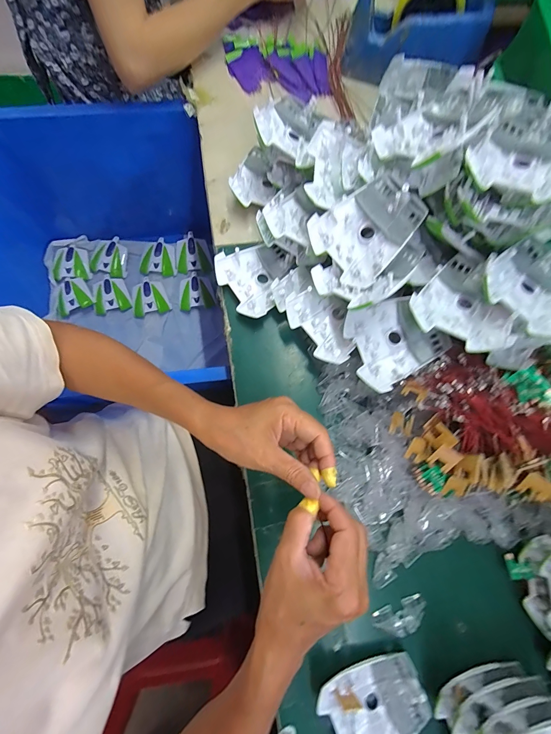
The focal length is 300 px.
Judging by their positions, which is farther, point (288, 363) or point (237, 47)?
point (237, 47)

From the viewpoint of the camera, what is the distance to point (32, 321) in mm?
300

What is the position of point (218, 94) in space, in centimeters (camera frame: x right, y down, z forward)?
(-8.9, -43.0, 47.7)

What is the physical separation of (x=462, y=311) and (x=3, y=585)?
0.443 m

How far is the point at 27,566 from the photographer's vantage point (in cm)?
19.6

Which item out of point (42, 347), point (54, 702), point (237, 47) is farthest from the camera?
point (237, 47)

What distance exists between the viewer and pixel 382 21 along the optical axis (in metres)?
0.462

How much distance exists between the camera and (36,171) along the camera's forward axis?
61.6 centimetres

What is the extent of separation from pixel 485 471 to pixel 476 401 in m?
0.073

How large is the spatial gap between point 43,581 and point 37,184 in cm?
77.4

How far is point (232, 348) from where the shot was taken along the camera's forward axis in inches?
16.21

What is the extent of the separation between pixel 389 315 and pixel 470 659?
0.404 metres

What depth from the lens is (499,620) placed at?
14.06 inches

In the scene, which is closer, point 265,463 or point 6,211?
point 265,463

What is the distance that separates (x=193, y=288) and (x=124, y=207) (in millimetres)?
262

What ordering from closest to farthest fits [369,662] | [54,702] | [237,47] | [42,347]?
1. [54,702]
2. [42,347]
3. [369,662]
4. [237,47]

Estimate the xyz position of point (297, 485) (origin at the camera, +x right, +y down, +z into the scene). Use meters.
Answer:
(0.018, 0.101, 0.259)

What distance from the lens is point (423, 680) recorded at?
0.329 m

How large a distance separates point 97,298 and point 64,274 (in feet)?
0.377

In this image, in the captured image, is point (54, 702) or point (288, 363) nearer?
point (54, 702)

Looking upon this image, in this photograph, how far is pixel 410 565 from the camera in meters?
0.357

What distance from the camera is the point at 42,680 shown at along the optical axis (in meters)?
0.193

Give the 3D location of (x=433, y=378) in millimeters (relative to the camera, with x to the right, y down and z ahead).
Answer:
(179, 13, 341)
